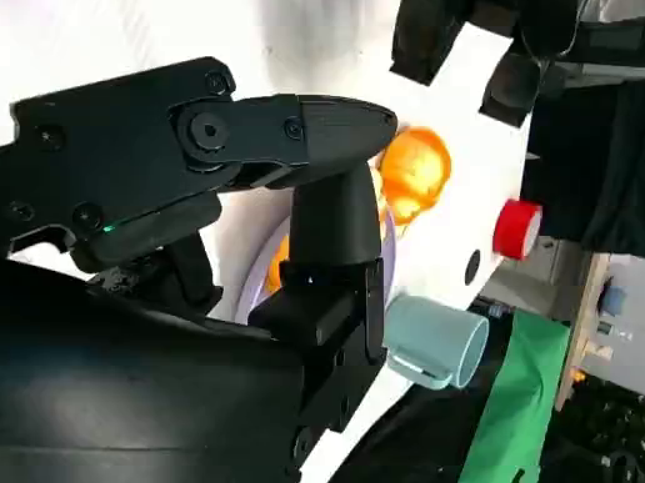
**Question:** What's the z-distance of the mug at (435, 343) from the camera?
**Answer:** About 50.2cm from the camera.

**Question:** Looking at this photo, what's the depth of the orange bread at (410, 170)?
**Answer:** Its depth is about 43.2cm.

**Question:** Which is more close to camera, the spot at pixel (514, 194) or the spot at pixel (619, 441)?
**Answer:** Going with the spot at pixel (514, 194).

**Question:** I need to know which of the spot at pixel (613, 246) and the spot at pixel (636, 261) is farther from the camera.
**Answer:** Looks like the spot at pixel (636, 261).

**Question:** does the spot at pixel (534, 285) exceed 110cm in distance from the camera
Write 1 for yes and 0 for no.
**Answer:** 1

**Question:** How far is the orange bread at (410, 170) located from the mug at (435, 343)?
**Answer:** approx 18.6cm

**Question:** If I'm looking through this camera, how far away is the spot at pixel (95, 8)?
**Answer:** 20.4cm or so.

